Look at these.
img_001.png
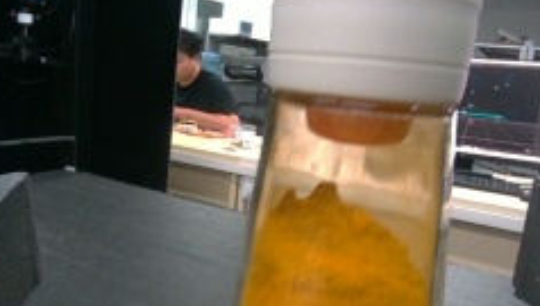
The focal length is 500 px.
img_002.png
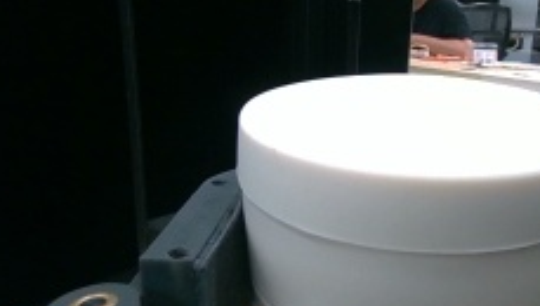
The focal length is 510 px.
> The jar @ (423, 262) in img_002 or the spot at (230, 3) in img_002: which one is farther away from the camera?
The spot at (230, 3) in img_002
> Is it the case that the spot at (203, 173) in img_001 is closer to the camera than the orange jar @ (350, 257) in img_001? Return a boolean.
False
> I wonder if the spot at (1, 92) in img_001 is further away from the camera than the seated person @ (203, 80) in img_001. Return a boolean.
False
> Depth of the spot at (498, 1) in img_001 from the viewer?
5.58 metres
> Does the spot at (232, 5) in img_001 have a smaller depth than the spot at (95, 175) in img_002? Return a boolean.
False
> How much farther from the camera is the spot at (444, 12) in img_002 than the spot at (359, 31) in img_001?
2.14 metres
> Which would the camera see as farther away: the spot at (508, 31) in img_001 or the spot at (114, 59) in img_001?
The spot at (508, 31) in img_001
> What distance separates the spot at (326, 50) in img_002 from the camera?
1.38 metres
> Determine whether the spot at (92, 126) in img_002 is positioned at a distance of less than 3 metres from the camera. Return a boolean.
True
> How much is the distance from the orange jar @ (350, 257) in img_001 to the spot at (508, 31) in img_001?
6.37 metres
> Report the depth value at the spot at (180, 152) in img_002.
1.37 metres
